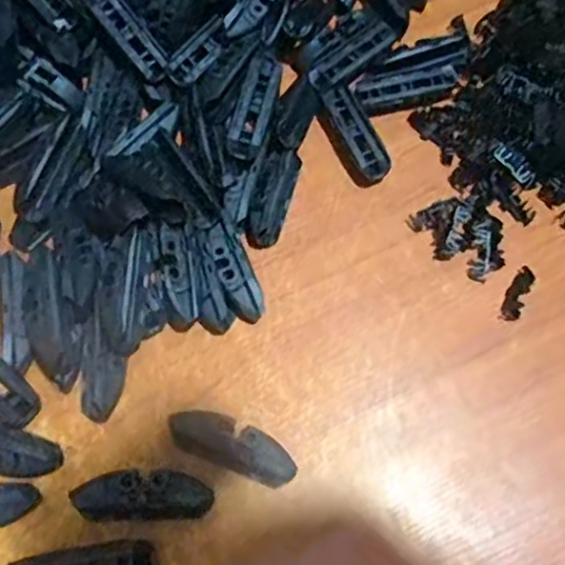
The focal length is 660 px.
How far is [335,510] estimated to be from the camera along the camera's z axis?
358 mm

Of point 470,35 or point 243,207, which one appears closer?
point 243,207

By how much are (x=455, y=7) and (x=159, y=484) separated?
1.260 feet

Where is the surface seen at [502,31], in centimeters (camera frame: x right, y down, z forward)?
(15.1, -17.2, 43.5)

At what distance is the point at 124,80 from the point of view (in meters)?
0.432

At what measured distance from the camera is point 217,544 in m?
0.355

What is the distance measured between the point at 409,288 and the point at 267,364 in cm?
9.8

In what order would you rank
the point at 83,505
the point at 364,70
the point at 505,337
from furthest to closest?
the point at 364,70, the point at 505,337, the point at 83,505

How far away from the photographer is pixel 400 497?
36.1cm

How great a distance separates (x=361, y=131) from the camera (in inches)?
16.66

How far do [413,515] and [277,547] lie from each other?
0.243 feet

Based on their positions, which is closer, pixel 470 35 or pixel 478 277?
pixel 478 277

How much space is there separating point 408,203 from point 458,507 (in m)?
0.182

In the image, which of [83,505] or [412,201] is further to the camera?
[412,201]

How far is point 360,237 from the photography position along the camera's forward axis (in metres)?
0.412

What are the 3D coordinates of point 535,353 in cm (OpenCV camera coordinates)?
(15.0, 4.1, 38.7)

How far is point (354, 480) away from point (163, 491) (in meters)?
0.102

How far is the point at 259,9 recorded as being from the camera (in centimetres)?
42.2

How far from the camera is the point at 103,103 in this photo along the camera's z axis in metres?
0.424

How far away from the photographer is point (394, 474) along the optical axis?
36.5 cm

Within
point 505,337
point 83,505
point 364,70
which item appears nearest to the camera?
point 83,505

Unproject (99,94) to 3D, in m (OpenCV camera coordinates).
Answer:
(-0.119, -0.123, 0.426)

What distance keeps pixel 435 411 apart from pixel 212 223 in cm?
17.0
